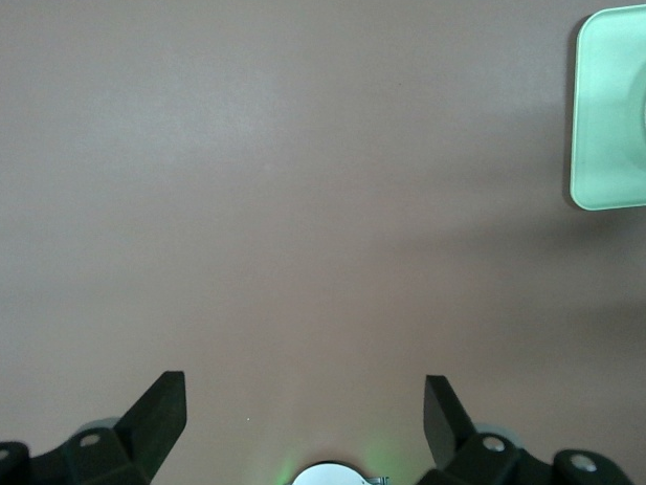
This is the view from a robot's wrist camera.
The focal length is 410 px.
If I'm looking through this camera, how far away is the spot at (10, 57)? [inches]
That's 22.7 inches.
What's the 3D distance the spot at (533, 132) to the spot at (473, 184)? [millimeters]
I'd say 108 millimeters.
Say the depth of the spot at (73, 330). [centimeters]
Approximately 67.5 centimeters.
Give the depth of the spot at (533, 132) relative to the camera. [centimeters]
I'd say 56.7 centimeters.
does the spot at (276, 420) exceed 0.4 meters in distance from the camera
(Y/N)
Y
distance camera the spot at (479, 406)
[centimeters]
I'd say 67.1 centimeters.
